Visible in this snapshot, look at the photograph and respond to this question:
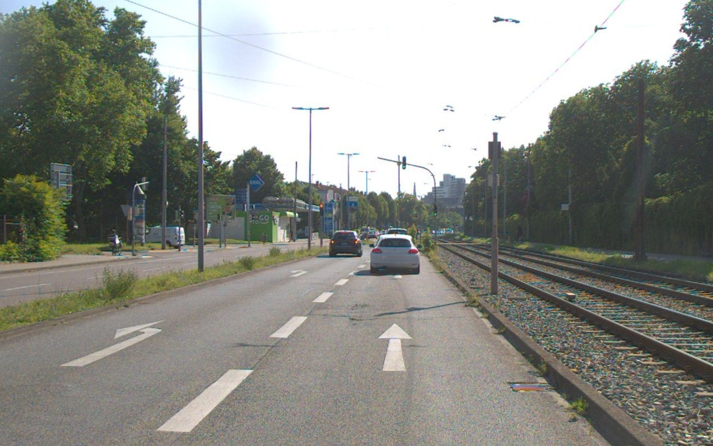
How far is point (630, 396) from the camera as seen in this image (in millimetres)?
7830

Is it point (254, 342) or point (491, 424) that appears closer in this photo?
point (491, 424)

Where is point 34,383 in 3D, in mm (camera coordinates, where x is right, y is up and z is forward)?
(-3192, -1521, 8876)

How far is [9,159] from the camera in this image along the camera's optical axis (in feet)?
225

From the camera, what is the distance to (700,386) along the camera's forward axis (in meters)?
8.15

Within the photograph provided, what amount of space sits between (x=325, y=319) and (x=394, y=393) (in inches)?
266

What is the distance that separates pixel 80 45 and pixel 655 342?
72.2 metres

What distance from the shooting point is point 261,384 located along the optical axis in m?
8.86

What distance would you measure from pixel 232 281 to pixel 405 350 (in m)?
14.9

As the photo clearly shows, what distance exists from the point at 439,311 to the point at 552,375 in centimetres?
726

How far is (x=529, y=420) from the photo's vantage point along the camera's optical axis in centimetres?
719

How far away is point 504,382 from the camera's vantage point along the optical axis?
912 cm

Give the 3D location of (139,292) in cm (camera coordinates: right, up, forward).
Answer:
(-469, -143, 1924)

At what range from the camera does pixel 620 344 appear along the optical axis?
11.5 m

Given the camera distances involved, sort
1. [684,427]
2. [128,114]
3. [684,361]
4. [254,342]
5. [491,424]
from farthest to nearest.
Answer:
[128,114] → [254,342] → [684,361] → [491,424] → [684,427]

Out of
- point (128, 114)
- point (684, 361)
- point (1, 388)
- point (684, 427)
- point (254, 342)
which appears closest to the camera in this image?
point (684, 427)

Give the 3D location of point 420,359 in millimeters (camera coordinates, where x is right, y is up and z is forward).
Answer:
(786, -1573, 10585)

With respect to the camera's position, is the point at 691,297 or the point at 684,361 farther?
the point at 691,297

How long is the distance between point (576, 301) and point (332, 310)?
5463 millimetres

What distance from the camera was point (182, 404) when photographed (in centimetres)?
774

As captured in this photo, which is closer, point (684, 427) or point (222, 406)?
point (684, 427)

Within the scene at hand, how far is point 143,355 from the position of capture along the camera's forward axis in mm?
10728

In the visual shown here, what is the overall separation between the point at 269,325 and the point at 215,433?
23.9 ft
